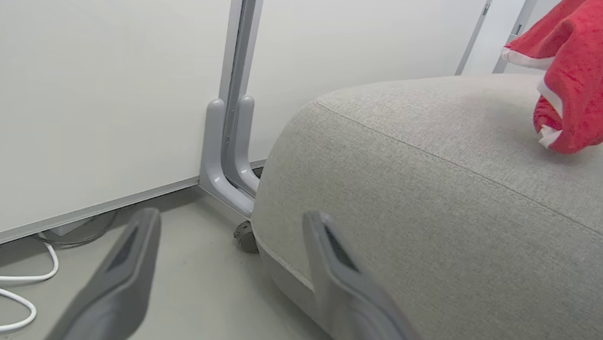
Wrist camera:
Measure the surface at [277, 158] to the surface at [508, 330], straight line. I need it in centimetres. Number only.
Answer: 31.2
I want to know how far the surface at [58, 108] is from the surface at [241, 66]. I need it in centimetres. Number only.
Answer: 33.9
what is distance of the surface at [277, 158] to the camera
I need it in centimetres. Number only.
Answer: 51.2
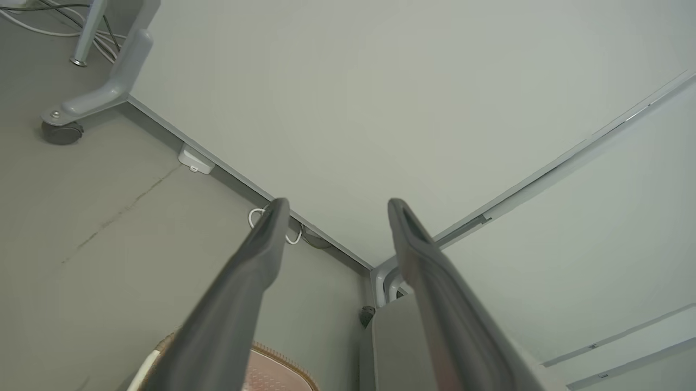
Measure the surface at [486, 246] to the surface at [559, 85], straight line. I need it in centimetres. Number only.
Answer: 54.0
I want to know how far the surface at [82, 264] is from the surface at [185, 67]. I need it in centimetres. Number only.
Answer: 46.2
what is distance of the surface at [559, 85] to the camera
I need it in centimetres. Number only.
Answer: 63.2
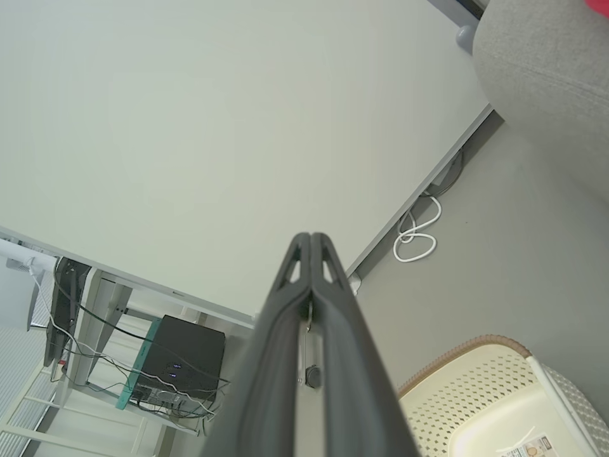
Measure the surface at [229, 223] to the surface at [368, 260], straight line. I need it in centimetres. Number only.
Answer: 45.9
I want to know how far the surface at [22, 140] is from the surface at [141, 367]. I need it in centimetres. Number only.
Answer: 139.2
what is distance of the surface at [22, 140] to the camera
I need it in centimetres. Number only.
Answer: 68.8
